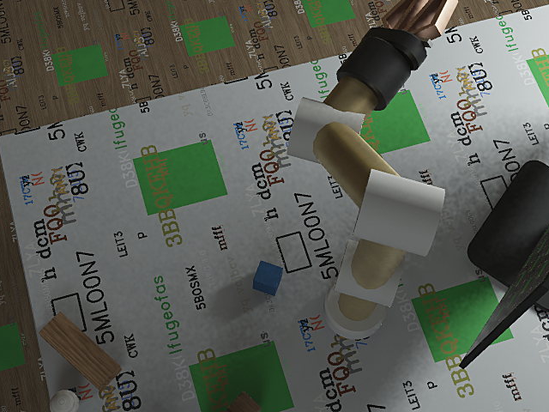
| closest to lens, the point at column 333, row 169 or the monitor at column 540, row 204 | The point at column 333, row 169. |
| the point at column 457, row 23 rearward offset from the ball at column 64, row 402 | 113 cm. |
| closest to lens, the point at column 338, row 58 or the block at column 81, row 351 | The block at column 81, row 351. |
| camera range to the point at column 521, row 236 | 133 cm. |
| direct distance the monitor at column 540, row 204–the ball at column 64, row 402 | 79 cm. |
